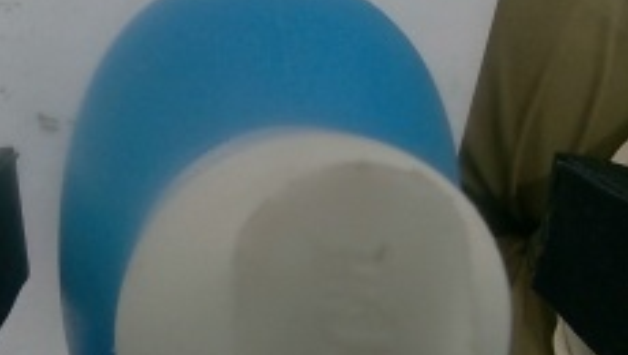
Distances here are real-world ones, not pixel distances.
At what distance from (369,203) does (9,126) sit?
0.210m

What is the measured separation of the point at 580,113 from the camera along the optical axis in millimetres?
398

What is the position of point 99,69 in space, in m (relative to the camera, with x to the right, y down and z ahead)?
(-0.079, -0.040, 0.207)

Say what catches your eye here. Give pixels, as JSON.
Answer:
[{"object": "white cap", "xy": [315, 304]}]

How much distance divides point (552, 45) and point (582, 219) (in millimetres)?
326

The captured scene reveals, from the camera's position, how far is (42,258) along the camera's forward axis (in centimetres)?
22.1

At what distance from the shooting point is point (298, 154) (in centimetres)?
4.3

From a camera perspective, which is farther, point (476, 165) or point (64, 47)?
point (476, 165)

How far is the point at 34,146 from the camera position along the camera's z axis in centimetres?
21.4

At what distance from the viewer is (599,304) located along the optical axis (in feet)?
0.300

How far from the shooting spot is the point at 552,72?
391 mm

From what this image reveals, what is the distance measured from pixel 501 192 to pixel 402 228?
435 mm

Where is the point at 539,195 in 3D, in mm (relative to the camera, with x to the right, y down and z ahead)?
(153, 11, 443)

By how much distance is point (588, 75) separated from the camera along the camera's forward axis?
392 mm

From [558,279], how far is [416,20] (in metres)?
0.163

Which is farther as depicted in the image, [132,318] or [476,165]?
[476,165]

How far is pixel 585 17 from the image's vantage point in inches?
15.34

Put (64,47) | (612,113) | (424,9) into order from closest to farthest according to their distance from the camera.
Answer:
1. (64,47)
2. (424,9)
3. (612,113)
